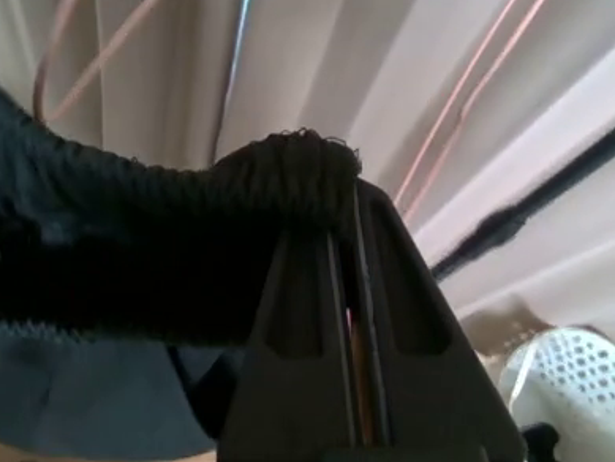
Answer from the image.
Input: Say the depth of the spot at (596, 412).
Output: 1.245 m.
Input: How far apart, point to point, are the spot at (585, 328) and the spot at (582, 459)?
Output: 0.381 m.
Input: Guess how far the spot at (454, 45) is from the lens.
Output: 0.634 m.
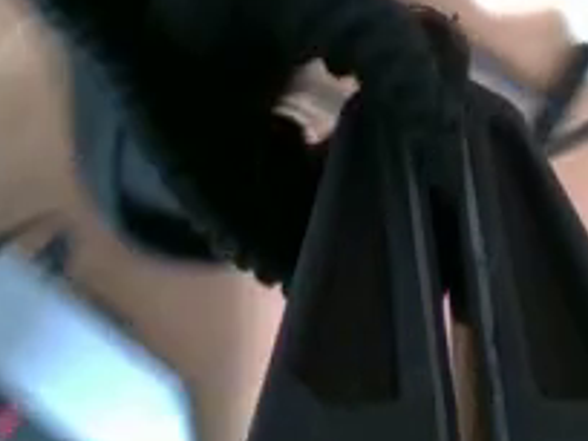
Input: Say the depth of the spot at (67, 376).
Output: 0.954 m.
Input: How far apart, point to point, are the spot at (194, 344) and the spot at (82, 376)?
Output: 0.274 m.
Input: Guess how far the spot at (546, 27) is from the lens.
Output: 1.287 m.
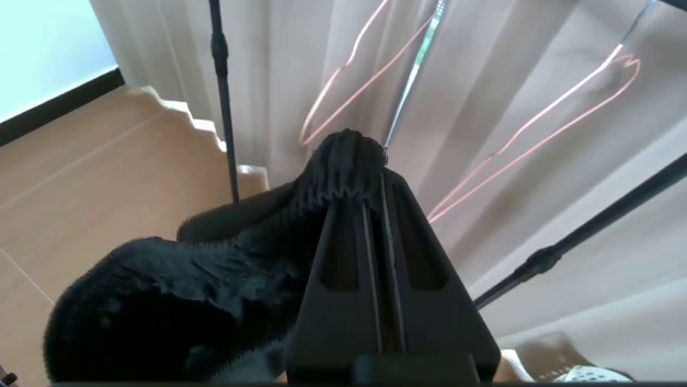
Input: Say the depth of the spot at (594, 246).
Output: 0.789 m.
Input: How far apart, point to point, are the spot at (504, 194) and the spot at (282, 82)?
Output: 0.660 m.
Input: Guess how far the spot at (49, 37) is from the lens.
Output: 1.348 m.
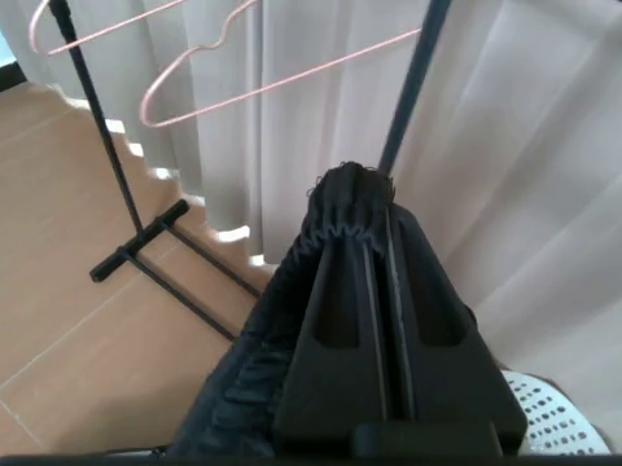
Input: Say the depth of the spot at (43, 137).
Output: 1.744 m.
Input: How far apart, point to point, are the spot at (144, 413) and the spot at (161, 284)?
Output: 0.397 m.
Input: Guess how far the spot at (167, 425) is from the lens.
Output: 1.173 m.
